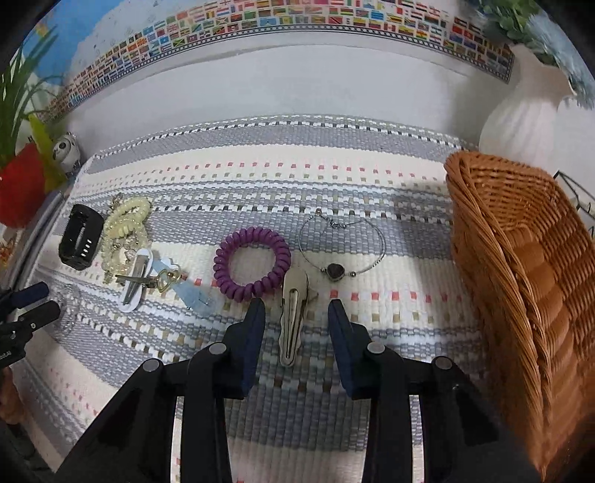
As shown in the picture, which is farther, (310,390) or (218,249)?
(218,249)

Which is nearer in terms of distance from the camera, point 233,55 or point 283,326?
point 283,326

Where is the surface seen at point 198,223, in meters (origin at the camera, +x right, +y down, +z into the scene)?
(-0.081, -0.020, 0.176)

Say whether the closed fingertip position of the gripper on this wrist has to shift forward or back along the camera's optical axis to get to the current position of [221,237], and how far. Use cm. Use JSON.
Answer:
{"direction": "forward", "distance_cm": 3.7}

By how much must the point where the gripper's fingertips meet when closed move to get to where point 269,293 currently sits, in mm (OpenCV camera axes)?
(-18, -8, 7)

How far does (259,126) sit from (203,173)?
8.8 cm

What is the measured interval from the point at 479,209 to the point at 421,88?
214mm

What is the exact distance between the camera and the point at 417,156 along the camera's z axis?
20.8 centimetres

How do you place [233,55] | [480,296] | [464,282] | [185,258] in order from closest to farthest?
[480,296] < [464,282] < [185,258] < [233,55]

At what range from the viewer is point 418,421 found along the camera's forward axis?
0.09 metres

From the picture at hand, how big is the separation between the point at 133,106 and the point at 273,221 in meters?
0.31

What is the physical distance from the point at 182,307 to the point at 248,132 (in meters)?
0.20

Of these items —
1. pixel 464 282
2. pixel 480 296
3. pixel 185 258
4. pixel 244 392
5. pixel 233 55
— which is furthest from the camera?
pixel 233 55

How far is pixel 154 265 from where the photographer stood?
14.6cm

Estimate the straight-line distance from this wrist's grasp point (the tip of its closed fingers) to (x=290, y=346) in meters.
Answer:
0.02

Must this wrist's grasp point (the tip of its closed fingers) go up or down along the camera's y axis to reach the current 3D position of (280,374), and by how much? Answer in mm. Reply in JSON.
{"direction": "down", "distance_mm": 32}

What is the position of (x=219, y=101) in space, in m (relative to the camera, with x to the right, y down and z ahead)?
(-0.100, -0.188, 0.240)

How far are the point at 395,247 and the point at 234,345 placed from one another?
0.408 feet

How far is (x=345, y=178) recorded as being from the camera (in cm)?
19.4

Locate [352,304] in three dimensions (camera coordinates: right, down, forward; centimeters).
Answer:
(3.3, 3.4, 13.1)

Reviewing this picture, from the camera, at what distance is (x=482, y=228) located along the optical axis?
0.08 meters

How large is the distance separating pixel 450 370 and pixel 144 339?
0.17 m

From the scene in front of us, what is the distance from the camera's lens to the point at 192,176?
209mm

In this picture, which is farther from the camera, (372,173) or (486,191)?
(372,173)

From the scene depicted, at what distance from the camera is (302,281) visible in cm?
13.1

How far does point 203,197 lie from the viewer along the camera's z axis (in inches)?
7.56

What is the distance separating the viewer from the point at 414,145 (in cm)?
21.5
